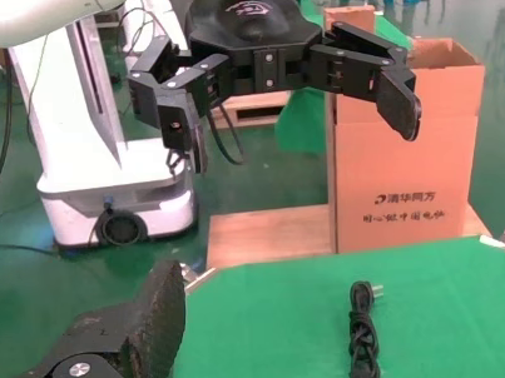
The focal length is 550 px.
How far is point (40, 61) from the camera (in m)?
1.764
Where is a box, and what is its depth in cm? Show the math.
Position in the image: (402, 179)
Edge pixels: (329, 146), (474, 144)
Span in the image = sqrt((474 - 329)^2 + (146 - 144)^2) = 145 px
True span ≈ 37.6 cm
Distance = focal length * true span / span in the image = 550 * 37.6 / 145 = 142.6 cm
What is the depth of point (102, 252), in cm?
202.9
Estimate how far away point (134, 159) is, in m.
2.058
